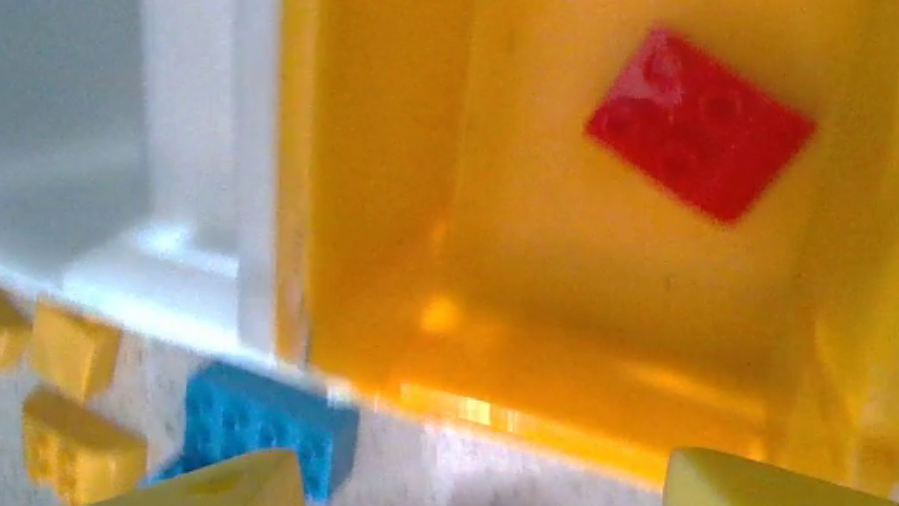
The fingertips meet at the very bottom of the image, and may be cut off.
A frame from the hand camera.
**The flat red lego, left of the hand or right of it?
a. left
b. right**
b

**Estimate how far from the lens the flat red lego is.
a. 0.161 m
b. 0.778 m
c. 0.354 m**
a

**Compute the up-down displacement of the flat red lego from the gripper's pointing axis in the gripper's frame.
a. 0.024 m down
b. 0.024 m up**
b

